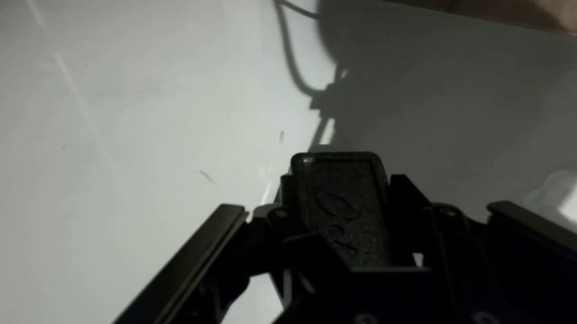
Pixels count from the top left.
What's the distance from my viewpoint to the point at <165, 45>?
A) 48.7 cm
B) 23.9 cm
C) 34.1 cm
C
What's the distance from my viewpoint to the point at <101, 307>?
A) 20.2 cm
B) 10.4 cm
A
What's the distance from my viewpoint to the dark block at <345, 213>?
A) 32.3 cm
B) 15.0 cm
B
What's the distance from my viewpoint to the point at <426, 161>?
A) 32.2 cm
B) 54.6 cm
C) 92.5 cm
A
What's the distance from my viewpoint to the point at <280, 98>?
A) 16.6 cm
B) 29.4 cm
B
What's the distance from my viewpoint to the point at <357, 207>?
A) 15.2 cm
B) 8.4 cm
A
